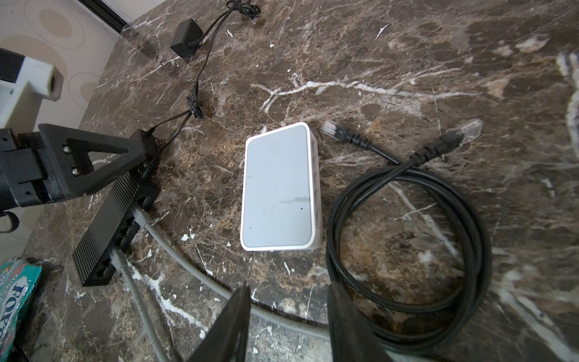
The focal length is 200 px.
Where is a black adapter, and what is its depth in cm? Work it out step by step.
Location: (190, 33)
Endpoints: (175, 34), (197, 43)
Apparent size = sqrt((197 - 175)^2 + (43 - 34)^2) = 24 px
Real size ≈ 4.2 cm
Distance = focal length * real size / apparent size = 200 * 4.2 / 24 = 35.0 cm
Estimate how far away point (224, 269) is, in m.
0.202
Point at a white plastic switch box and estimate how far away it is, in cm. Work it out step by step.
Location: (282, 199)
Endpoints: (278, 128), (282, 249)
Apparent size = sqrt((282 - 278)^2 + (249 - 128)^2) = 121 px
Real size ≈ 10.2 cm
Distance = focal length * real size / apparent size = 200 * 10.2 / 121 = 16.9 cm
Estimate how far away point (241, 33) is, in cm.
31.0
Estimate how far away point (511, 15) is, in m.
0.155
